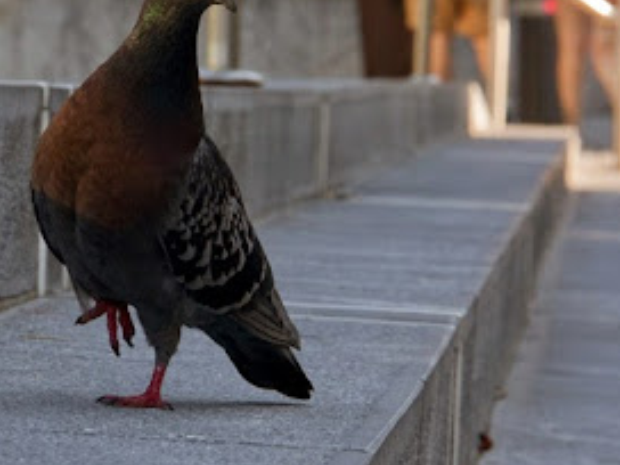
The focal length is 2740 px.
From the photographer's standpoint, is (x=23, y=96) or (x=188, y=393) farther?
(x=23, y=96)

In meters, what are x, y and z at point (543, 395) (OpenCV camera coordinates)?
(0.61, 0.43, 7.28)

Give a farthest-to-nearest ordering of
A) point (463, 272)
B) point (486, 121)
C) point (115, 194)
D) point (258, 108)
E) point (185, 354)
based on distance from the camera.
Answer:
1. point (486, 121)
2. point (258, 108)
3. point (463, 272)
4. point (185, 354)
5. point (115, 194)

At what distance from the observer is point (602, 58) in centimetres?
1716

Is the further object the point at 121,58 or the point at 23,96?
the point at 23,96

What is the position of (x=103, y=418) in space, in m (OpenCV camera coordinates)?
(-0.29, 0.26, 3.84)

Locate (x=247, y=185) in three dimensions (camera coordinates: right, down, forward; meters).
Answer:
(-0.17, -0.13, 7.46)

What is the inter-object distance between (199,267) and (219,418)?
0.25 metres

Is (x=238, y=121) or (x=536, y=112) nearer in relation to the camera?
(x=238, y=121)

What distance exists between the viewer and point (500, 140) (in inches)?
601

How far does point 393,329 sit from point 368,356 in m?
0.45

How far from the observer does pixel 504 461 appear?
608cm

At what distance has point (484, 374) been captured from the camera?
20.5 ft

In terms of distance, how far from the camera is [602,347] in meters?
8.52

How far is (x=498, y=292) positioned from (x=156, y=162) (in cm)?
310

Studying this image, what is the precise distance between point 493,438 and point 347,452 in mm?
2879

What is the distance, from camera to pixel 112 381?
4286mm

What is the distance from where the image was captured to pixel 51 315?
205 inches

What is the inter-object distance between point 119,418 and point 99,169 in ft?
1.22

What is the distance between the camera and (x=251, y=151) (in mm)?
7595

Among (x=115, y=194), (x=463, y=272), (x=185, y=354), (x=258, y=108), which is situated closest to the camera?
(x=115, y=194)

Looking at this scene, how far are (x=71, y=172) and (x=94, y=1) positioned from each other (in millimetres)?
17302

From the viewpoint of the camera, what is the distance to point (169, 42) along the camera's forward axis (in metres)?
3.75
